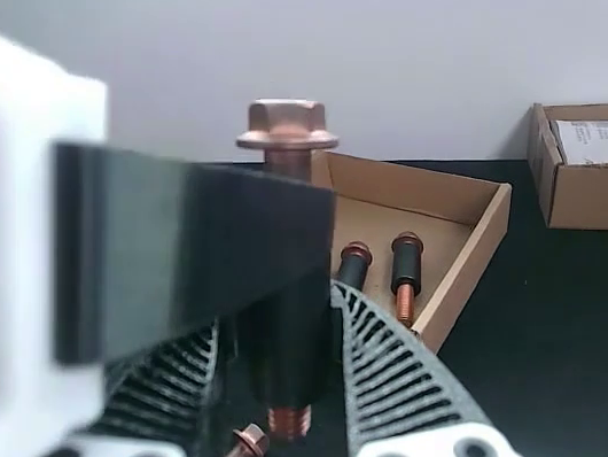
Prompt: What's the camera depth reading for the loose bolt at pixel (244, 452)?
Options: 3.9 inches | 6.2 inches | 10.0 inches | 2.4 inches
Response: 10.0 inches

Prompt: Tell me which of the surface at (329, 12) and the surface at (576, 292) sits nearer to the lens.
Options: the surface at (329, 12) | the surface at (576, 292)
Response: the surface at (576, 292)

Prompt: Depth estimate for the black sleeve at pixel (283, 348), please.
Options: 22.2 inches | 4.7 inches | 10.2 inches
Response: 4.7 inches

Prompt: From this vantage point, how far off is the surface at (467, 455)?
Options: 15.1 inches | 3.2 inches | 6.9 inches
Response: 3.2 inches

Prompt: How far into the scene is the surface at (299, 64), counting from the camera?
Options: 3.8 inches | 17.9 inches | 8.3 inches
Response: 17.9 inches

